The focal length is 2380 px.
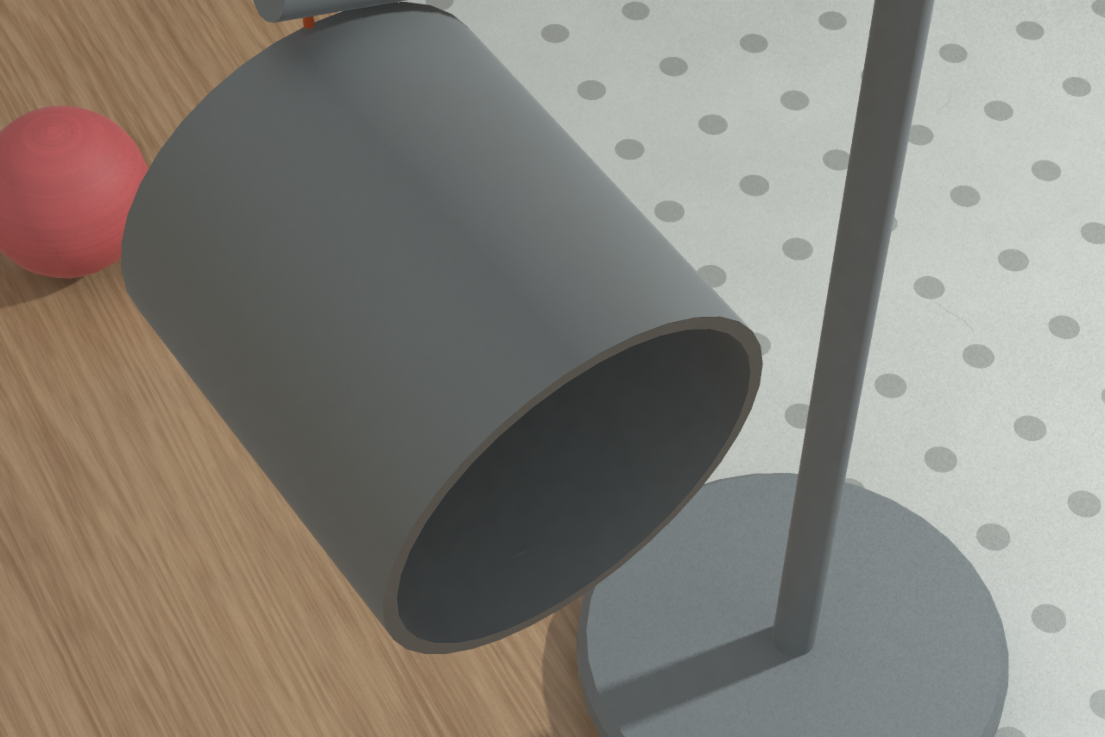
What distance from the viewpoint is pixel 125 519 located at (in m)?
0.822

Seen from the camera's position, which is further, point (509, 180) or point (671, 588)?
point (671, 588)

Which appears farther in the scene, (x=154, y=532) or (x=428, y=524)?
(x=154, y=532)

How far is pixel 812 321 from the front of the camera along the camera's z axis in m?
0.888

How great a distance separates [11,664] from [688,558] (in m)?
0.227

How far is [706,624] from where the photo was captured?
0.782m

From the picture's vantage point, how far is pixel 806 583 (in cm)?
74.3

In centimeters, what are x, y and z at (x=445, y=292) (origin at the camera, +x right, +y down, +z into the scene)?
(-1.9, -1.3, 41.1)

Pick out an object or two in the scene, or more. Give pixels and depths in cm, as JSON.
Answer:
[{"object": "mug", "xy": [430, 318], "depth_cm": 41.0}]

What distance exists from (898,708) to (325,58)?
39.5cm

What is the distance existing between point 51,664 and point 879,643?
0.892 ft

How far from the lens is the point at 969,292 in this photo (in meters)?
0.898

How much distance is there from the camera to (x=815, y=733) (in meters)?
0.756

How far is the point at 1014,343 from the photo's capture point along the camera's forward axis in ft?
2.895

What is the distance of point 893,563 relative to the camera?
0.799 meters

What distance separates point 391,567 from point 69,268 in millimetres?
482

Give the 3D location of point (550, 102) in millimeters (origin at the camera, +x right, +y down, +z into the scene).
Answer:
(-1, -107, 961)

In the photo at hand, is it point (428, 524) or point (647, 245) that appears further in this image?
point (428, 524)
